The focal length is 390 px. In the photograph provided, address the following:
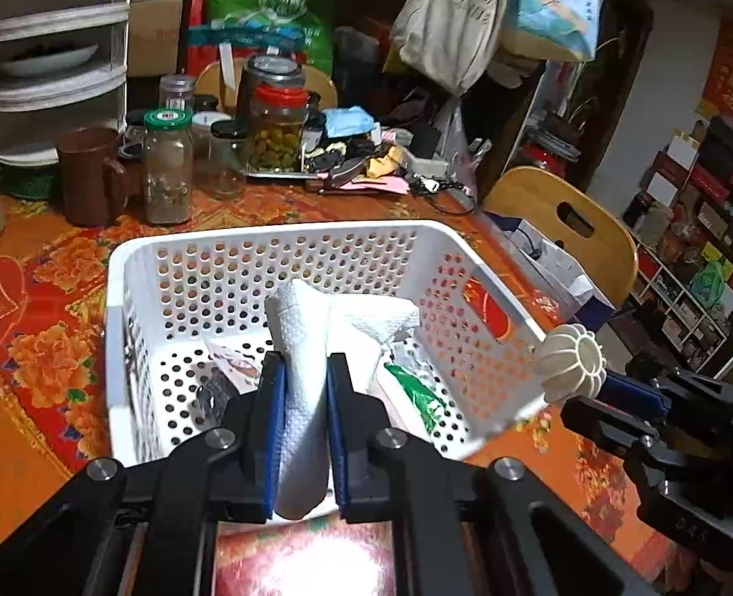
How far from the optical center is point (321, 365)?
0.117 m

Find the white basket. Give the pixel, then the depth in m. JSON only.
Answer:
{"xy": [250, 239], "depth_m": 0.294}

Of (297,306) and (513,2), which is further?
(513,2)

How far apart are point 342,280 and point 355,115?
420 mm

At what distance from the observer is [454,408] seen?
1.212 feet

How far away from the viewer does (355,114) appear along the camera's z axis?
2.138 feet

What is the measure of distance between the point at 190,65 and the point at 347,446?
1.061m

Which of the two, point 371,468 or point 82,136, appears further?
point 82,136

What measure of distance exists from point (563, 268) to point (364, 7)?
1.024 m

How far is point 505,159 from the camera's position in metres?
2.164

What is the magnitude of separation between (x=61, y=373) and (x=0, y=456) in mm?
104

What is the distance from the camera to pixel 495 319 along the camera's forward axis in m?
0.333

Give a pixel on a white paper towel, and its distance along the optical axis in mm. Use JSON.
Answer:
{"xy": [307, 363], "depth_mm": 115}

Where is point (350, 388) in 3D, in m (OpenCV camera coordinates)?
(-0.004, 0.025, 0.104)

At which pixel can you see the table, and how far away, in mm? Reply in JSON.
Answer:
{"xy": [20, 370], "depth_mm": 246}

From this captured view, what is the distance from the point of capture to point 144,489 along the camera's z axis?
0.062 meters

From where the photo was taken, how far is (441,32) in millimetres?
712

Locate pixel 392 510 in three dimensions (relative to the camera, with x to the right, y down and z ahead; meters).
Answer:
(0.007, 0.042, 0.068)

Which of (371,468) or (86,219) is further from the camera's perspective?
(86,219)

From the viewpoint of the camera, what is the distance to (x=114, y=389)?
16.4 cm
